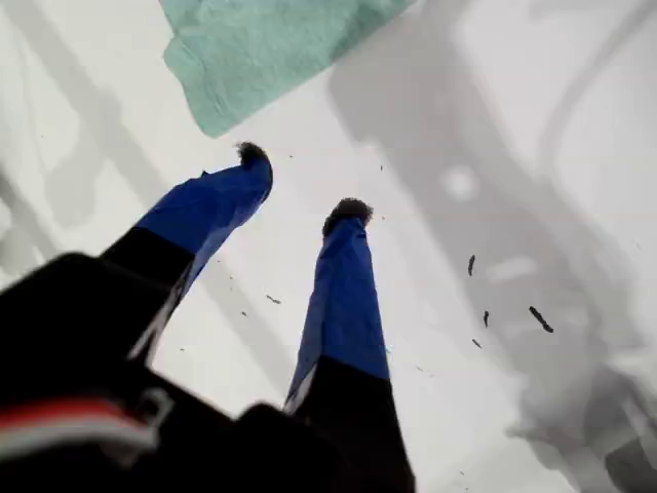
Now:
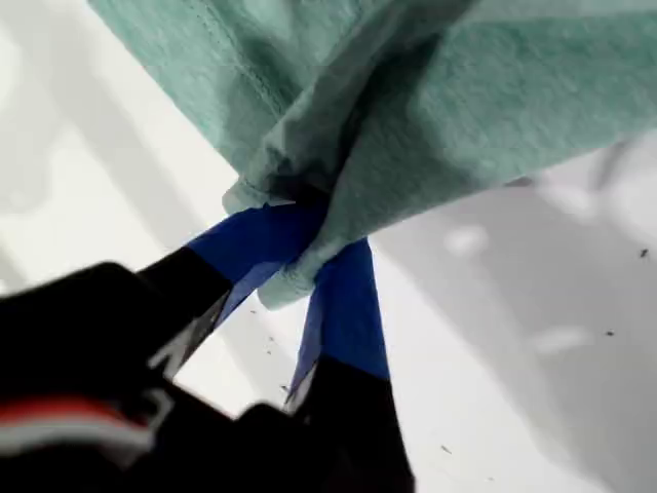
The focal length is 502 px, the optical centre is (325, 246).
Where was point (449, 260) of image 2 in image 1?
[319, 185]
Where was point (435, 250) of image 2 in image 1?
[311, 181]
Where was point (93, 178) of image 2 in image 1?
[124, 184]
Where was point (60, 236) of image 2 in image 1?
[100, 237]
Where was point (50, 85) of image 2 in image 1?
[100, 126]
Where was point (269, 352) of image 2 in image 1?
[238, 292]
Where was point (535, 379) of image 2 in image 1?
[379, 254]
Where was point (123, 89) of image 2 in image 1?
[141, 120]
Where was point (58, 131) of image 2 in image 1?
[103, 157]
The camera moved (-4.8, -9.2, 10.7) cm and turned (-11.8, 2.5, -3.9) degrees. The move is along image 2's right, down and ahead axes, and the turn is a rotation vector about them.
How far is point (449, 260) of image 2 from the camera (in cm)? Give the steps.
Same point in image 1: (319, 185)
Lens distortion: small
With the camera's turn undone = (319, 185) rotated by (11.8, -2.5, 3.9) degrees = (304, 75)
Parallax in y = 75 − 260 = -185 px
Pixels from centre = 75 − 246 = -171 px
Depth = (focal length × move down − pixels from centre × move ahead) ÷ parallax = (502 × (-9.2) − (-171) × 10.7) ÷ (-185) = (-4618.4 − (-1829.7)) ÷ (-185) = -2788.7 ÷ (-185) = 15.1 cm
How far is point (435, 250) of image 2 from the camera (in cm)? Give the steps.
Same point in image 1: (311, 181)
Lens distortion: small
With the camera's turn undone = (311, 181) rotated by (11.8, -2.5, 3.9) degrees = (296, 70)
Parallax in y = 70 − 250 = -180 px
Pixels from centre = 70 − 246 = -176 px
Depth = (focal length × move down − pixels from centre × move ahead) ÷ parallax = (502 × (-9.2) − (-176) × 10.7) ÷ (-180) = (-4618.4 − (-1883.2)) ÷ (-180) = -2735.2 ÷ (-180) = 15.2 cm
